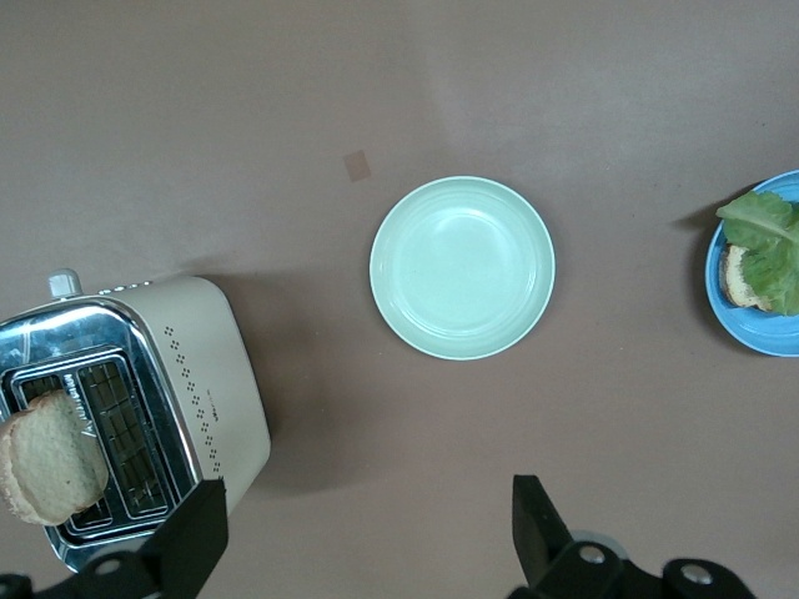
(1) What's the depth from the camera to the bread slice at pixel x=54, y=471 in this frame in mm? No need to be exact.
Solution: About 391 mm.
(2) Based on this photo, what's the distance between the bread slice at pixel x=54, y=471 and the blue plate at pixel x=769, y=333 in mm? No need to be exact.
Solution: About 710 mm.
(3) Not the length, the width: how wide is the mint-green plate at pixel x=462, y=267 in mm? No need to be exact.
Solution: About 199 mm.
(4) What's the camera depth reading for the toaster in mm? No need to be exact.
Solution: About 391 mm.
